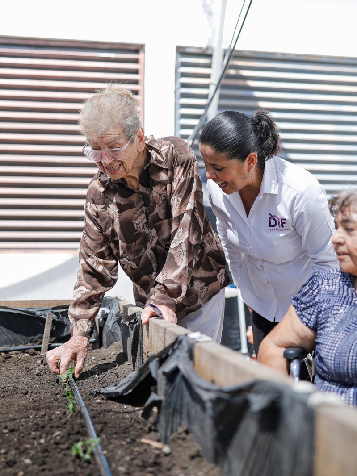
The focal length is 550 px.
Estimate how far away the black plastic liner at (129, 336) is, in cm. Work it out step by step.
Edge pixels: (131, 313), (135, 370)
Actual size: about 29.4 cm
Size in pixels = sqrt((135 - 131)^2 + (370 - 313)^2) = 57 px
Distance = focal length * actual size / size in pixels = 550 * 29.4 / 57 = 283.7 cm
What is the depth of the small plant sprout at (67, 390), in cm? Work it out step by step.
Edge pixels: (68, 368), (73, 413)
Actual size: about 21.5 cm
Size in pixels = sqrt((73 - 68)^2 + (413 - 368)^2) = 45 px
Distance = focal length * actual size / size in pixels = 550 * 21.5 / 45 = 262.8 cm
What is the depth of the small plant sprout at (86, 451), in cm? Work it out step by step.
Edge pixels: (73, 444), (99, 444)
Actual size: about 7.8 cm
Size in pixels = 99 - 73 = 26 px
Distance = focal length * actual size / size in pixels = 550 * 7.8 / 26 = 165.0 cm
